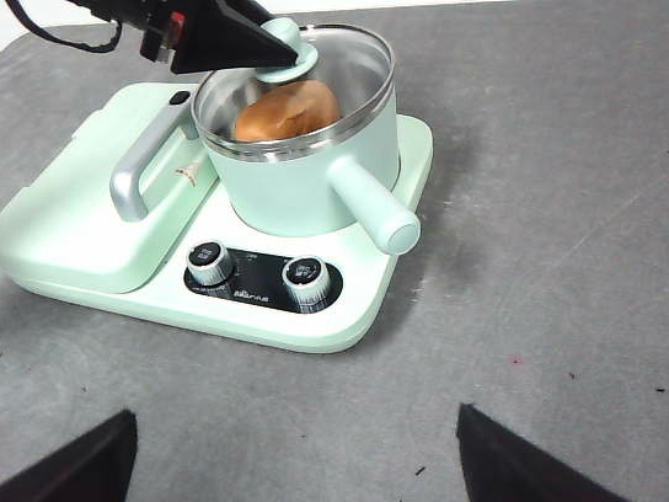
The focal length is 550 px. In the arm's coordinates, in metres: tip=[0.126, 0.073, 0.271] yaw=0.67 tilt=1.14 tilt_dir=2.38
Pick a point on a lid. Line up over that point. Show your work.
Lid: pixel (60, 233)
Where the gripper would land: below the image
Gap right in the image ≈ -0.248 m
Gap up in the image ≈ 0.296 m
Image right, in the arm's axes = (cos(yaw), sin(yaw)) = (cos(0.67), sin(0.67)) = (0.784, 0.621)
Image up, in the arm's axes = (-sin(yaw), cos(yaw)) = (-0.621, 0.784)
Move = gap right × image right + gap up × image up = -0.248 × (0.784, 0.621) + 0.296 × (-0.621, 0.784) = (-0.378, 0.078) m
New position = tip + move = (0.126, 0.073) + (-0.378, 0.078) = (-0.252, 0.151) m
Length of the move = √((-0.378)² + 0.078²) = 0.386 m
Already lined up (within 0.02 m)? 0.386 ≥ 0.02, so no
